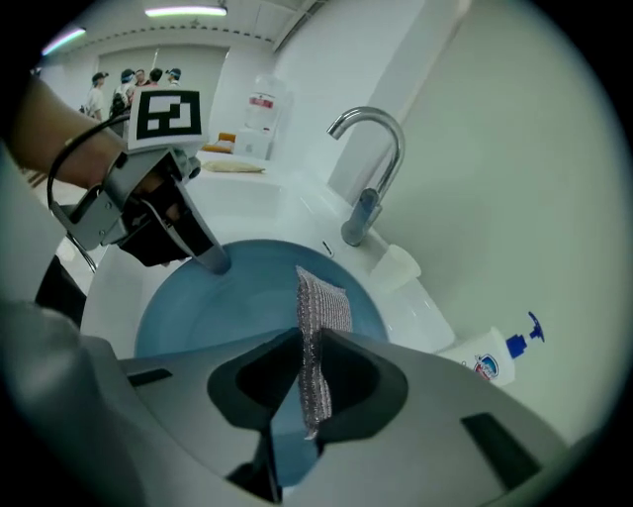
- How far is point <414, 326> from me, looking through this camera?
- 24.1 cm
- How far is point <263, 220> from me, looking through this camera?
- 48.3 cm
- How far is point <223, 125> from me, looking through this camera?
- 218.5 cm
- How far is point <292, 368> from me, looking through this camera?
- 9.2 cm
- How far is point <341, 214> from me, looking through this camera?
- 41.0 cm
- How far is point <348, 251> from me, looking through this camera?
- 32.1 cm
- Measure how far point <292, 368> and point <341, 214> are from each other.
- 38.4 cm
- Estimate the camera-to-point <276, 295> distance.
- 17.0 cm
